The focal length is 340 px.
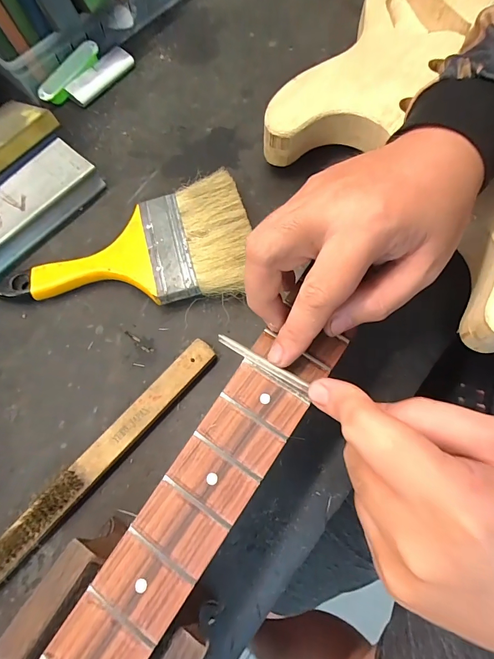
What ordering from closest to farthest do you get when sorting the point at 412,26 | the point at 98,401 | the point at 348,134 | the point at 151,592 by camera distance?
the point at 151,592 → the point at 98,401 → the point at 348,134 → the point at 412,26

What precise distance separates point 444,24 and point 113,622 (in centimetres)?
56.4

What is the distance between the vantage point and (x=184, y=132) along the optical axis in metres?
0.355

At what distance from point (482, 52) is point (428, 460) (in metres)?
0.268

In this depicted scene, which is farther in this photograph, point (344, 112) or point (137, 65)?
point (137, 65)

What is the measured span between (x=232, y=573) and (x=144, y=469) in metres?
0.094

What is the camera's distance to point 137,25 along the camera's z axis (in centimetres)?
39.9

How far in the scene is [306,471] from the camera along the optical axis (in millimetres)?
259

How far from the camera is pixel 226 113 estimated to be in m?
0.360

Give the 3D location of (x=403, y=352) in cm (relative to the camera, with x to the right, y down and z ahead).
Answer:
(12.7, 1.9, 27.8)

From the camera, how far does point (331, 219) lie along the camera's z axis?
0.592 feet

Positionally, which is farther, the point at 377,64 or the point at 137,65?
the point at 137,65

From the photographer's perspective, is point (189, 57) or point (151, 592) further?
point (189, 57)

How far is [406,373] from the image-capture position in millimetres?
275

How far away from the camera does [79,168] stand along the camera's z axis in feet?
1.030

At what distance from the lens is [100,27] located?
0.371 meters

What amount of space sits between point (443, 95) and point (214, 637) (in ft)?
1.271

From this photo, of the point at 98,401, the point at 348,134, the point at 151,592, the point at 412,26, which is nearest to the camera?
the point at 151,592

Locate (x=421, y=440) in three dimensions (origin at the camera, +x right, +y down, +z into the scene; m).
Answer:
(0.073, 0.046, 0.142)

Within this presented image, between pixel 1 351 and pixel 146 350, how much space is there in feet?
0.401

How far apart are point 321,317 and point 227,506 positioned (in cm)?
11.7

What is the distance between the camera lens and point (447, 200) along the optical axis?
18.2cm

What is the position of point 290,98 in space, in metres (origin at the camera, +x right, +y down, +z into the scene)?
(0.038, -0.200, 0.296)
